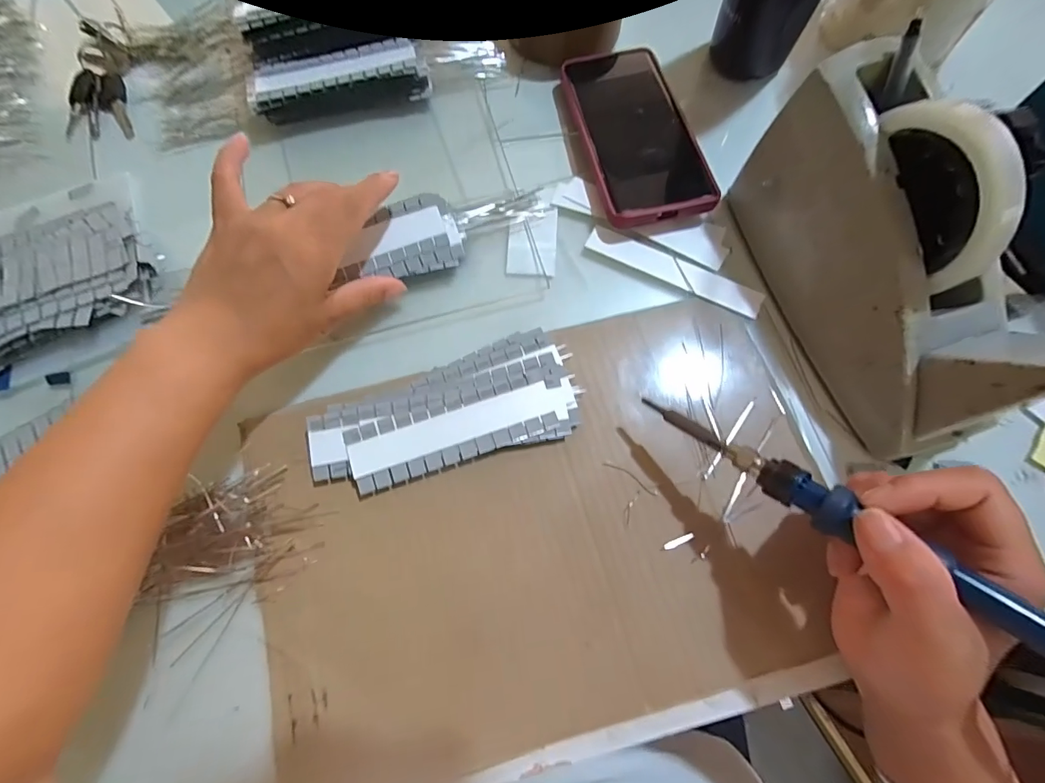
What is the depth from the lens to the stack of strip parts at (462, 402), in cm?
28.2
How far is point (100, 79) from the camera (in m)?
0.382
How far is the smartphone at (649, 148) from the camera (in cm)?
34.4
